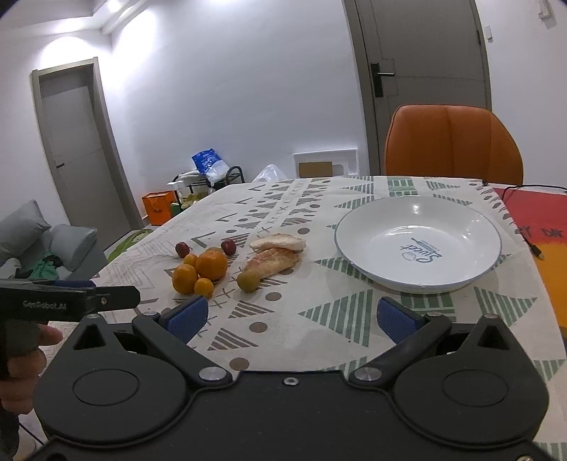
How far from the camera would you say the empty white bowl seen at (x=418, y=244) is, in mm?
318 mm.
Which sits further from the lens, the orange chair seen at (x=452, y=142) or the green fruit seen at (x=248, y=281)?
The orange chair is the more distant one.
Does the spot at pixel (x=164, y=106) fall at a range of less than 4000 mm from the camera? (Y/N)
Y
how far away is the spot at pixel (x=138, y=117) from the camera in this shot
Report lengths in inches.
Depth: 86.0 in.
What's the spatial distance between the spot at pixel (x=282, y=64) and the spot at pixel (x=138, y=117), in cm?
Estimated: 161.8 cm.
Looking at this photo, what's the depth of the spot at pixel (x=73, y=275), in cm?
Approximately 119.2 cm.
